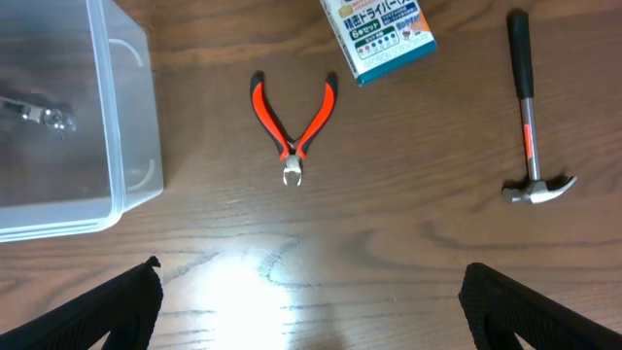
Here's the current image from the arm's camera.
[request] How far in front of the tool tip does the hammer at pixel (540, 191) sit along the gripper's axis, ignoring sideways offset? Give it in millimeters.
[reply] approx. 196 millimeters
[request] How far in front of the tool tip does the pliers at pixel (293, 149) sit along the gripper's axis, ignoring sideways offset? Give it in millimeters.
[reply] approx. 218 millimeters
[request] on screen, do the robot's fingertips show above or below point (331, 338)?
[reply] above
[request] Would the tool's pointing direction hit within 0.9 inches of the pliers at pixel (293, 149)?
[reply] no
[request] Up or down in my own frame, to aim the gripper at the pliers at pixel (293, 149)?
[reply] down
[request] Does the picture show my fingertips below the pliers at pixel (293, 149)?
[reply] yes
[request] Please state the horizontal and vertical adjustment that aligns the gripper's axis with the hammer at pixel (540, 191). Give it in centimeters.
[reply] right 22.2 centimeters and down 6.9 centimeters
